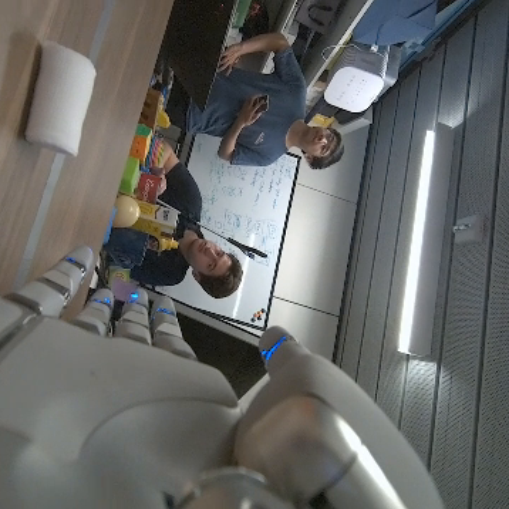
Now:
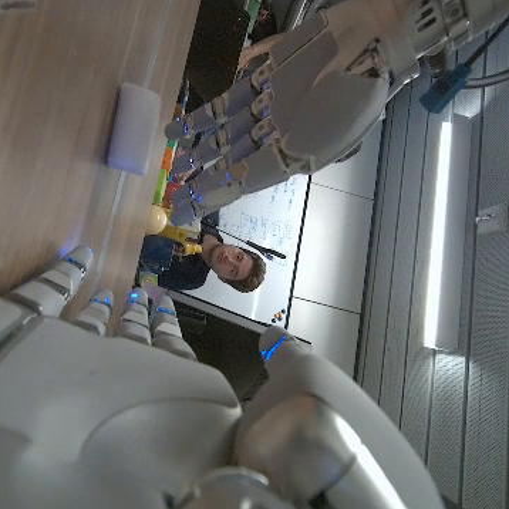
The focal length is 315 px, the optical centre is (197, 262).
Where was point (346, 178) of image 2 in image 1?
[331, 181]
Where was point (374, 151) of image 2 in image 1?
[359, 157]
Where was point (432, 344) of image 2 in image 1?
[406, 350]
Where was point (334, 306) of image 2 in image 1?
[314, 307]
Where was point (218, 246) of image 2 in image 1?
[196, 242]
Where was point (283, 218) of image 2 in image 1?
[267, 217]
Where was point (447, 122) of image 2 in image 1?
[430, 131]
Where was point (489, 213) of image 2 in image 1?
[466, 223]
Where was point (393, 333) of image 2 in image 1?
[369, 336]
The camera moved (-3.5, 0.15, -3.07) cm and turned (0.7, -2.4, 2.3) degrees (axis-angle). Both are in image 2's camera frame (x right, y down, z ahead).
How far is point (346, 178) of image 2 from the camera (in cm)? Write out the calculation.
Same point in image 1: (331, 181)
Lens distortion: small, but non-square pixels can throw off triangulation
Depth by eye ~ 253.2 cm
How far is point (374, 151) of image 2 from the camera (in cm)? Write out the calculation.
Same point in image 1: (359, 157)
Lens distortion: small, but non-square pixels can throw off triangulation
Depth by eye ~ 260.0 cm
